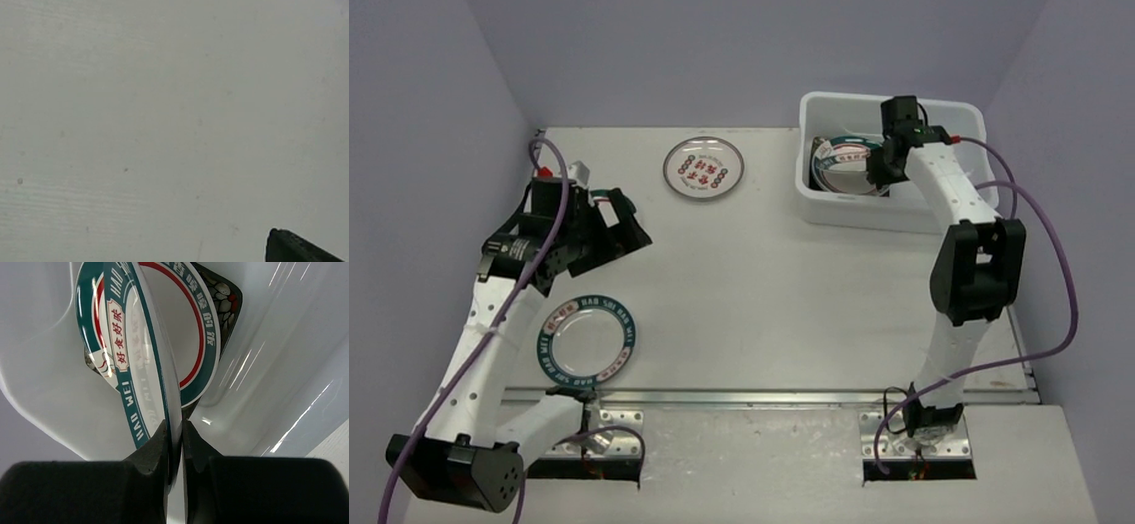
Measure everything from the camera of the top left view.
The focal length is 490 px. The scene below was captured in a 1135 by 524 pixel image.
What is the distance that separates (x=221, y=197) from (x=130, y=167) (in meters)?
0.096

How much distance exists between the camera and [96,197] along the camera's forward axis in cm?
38.6

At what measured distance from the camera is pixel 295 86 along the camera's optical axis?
0.474 m

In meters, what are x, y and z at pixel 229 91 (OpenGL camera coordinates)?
(0.047, 0.033, -0.438)

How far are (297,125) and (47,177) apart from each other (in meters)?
0.245

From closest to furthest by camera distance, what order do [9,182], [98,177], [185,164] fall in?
[9,182] → [98,177] → [185,164]

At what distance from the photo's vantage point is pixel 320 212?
0.511 m

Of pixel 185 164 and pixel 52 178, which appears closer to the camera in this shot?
pixel 52 178

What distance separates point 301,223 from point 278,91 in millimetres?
138

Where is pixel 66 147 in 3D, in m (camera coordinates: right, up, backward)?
(-0.082, -0.013, -0.369)

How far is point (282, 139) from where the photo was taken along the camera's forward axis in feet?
1.555

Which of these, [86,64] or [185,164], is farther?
[185,164]

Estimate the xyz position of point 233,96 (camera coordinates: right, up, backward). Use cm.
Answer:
(5.1, 2.9, -44.0)

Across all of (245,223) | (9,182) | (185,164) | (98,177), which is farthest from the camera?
(245,223)

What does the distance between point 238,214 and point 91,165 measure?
0.511ft

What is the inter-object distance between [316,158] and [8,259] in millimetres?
309

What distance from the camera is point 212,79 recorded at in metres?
0.428

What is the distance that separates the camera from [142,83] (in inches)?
15.56

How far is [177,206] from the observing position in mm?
424

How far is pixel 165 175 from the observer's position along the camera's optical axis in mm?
415

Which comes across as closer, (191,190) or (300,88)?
(191,190)

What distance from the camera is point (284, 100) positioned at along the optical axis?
0.469m

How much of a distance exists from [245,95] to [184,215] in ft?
0.391
